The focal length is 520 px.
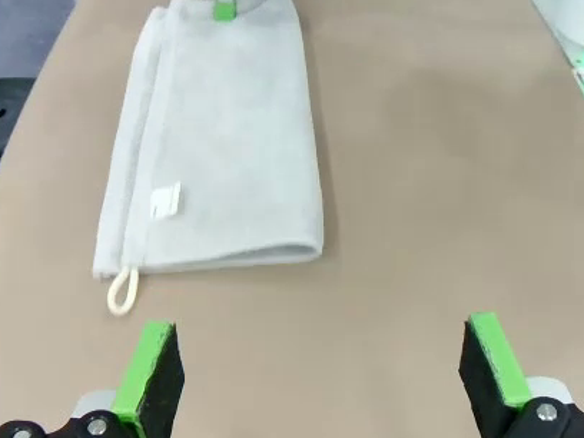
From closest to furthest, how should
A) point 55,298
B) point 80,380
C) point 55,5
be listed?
1. point 80,380
2. point 55,298
3. point 55,5

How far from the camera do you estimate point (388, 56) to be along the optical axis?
0.515 m

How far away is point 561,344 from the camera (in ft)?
1.093

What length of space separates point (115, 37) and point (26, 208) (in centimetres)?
24.5

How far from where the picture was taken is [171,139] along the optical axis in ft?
1.499

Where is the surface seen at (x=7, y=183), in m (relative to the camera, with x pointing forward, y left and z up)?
(0.442, 0.270, 0.030)

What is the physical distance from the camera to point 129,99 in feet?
1.612

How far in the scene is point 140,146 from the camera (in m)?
0.455

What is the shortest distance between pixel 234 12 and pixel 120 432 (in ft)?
1.713

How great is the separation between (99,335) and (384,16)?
0.449 metres

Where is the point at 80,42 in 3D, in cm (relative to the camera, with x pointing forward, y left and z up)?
(56.3, 25.5, 20.7)

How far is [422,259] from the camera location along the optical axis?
380mm

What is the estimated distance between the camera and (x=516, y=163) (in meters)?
0.429

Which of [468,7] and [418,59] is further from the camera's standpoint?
[468,7]

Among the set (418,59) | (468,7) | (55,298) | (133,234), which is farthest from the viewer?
(468,7)

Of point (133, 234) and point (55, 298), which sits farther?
point (133, 234)

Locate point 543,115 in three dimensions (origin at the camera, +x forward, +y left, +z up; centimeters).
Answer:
(46.3, -24.6, 10.0)

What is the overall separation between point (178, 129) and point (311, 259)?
0.181 meters

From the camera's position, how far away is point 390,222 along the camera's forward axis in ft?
1.314

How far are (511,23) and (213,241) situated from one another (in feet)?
1.422

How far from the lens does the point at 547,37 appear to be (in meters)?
0.534

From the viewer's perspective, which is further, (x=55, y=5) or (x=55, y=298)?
(x=55, y=5)

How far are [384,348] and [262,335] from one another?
8.3 centimetres
